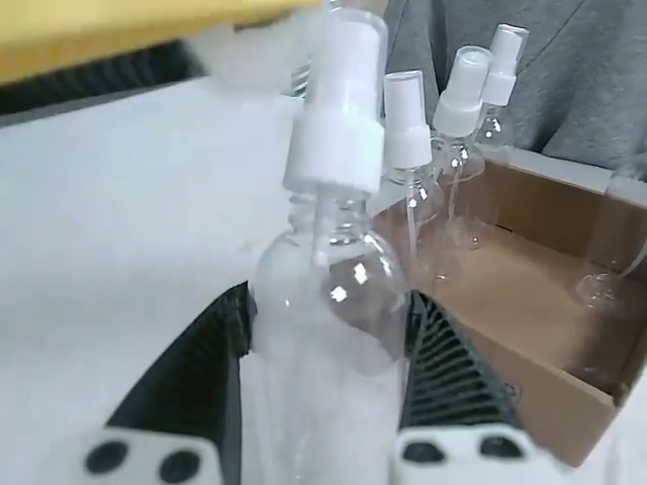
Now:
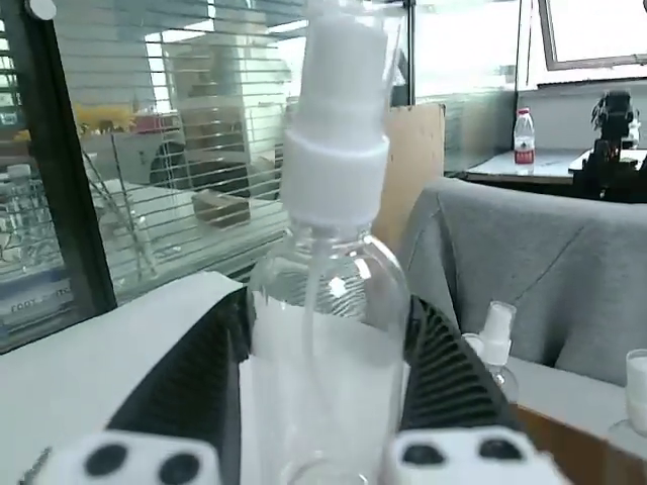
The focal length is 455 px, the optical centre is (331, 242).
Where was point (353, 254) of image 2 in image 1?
moved
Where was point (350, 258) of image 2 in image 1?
moved
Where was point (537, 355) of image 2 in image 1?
[528, 141]
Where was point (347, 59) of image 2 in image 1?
moved
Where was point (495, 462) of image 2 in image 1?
on the gripper
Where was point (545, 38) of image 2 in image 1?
out of view
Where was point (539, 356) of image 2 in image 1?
[529, 142]
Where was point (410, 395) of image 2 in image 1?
on the gripper
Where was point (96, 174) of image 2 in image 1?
out of view
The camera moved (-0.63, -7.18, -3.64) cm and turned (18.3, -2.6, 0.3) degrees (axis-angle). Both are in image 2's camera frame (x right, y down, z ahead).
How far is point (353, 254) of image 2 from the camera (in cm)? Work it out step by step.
Same point in image 1: it moved, so can't triangulate
Estimated depth ~ 10.8 cm
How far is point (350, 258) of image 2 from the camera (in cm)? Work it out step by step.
Same point in image 1: it moved, so can't triangulate
Estimated depth ~ 10.8 cm
